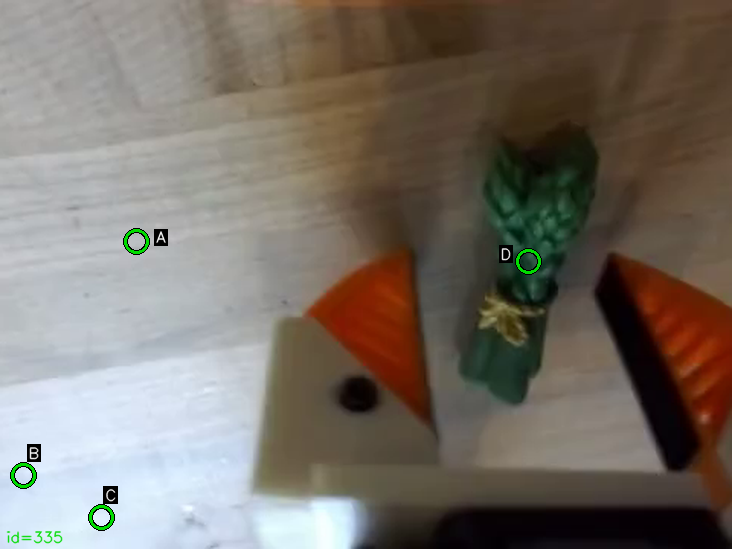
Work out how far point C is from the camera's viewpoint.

About 23.0 centimeters

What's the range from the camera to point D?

About 17.9 centimeters

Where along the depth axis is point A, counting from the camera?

About 15.8 centimeters

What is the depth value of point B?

About 21.0 centimeters

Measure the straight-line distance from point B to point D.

About 20.1 centimeters

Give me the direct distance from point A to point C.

About 13.9 centimeters

